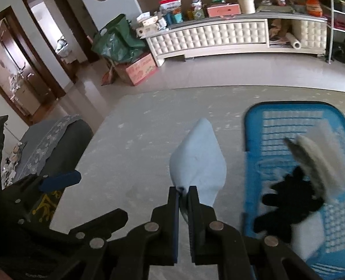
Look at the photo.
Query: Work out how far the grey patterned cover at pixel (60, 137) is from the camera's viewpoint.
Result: Approx. 70.5 centimeters.
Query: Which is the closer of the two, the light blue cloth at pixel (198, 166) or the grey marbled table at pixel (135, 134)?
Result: The light blue cloth.
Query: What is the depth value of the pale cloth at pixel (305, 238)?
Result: Approx. 15.4 centimeters.
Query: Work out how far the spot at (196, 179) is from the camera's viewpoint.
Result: Approx. 13.8 centimeters.
